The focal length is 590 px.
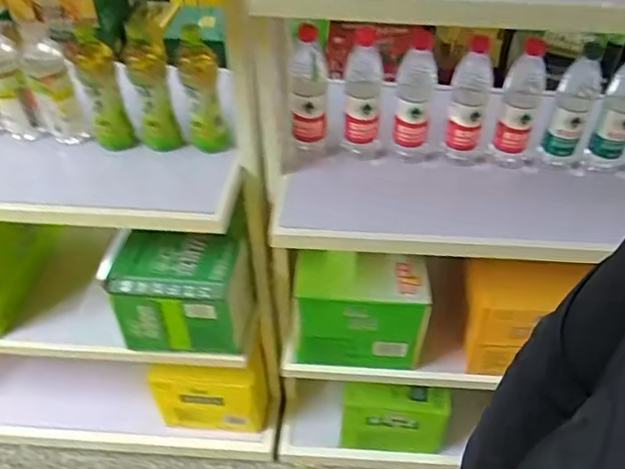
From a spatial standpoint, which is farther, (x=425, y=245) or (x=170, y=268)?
(x=170, y=268)

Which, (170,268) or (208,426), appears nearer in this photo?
(170,268)

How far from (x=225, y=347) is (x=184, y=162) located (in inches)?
14.53

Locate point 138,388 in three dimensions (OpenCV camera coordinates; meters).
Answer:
(-0.473, 0.421, 1.631)

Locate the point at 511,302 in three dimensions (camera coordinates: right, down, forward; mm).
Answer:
(359, 123, 1030)

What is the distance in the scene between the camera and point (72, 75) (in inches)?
39.90

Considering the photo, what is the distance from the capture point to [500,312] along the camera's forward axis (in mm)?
1045

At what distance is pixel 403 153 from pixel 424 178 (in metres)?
0.068

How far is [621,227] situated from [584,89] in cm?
31.3

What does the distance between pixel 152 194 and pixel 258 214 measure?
22.6 centimetres

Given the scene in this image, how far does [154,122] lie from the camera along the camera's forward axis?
1.066 m

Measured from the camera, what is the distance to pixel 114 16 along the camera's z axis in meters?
2.070

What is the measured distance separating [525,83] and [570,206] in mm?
279

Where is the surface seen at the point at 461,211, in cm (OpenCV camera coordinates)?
(29.3, -4.5, 112.9)

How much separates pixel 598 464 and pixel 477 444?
239mm

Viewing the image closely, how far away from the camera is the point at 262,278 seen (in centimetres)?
124.8

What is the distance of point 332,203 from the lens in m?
1.127

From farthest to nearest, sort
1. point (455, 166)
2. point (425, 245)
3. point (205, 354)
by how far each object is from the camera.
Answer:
point (205, 354) → point (455, 166) → point (425, 245)

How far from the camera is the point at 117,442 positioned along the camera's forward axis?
1.509 metres

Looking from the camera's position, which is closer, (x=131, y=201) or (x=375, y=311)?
(x=375, y=311)

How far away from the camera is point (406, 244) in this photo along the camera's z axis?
929mm

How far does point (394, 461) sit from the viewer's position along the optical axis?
1.462m

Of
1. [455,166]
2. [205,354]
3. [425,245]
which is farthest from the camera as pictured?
[205,354]
